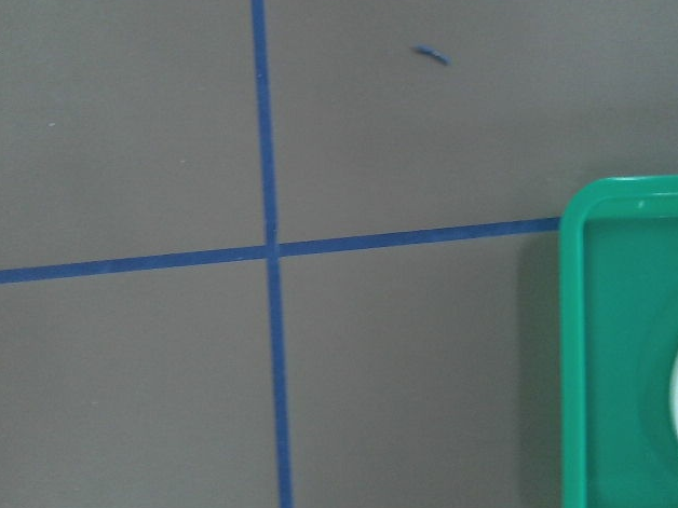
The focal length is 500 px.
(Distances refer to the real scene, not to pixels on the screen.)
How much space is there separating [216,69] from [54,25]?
0.13 m

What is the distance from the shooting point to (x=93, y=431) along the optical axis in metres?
0.37

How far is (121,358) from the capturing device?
374 mm

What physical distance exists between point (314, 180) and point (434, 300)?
12.7 centimetres

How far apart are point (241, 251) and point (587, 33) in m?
0.31

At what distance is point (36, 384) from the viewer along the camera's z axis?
374 mm

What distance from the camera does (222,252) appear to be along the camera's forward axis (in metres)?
0.38

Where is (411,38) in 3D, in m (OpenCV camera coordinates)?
(0.055, -0.163, 0.380)

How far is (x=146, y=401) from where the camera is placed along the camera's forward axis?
0.37 meters

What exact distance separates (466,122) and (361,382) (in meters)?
0.21

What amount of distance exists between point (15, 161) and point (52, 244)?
2.75 inches

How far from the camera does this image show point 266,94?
38.0 cm

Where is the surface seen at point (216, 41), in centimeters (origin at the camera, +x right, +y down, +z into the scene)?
(-9.3, -16.2, 38.2)

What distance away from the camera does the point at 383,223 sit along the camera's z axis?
375mm

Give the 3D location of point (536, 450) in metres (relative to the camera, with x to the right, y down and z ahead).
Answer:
(0.145, 0.145, 0.367)

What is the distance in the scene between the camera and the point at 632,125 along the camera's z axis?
0.38 m

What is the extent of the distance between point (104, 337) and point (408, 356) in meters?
0.23

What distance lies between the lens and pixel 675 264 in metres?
0.37
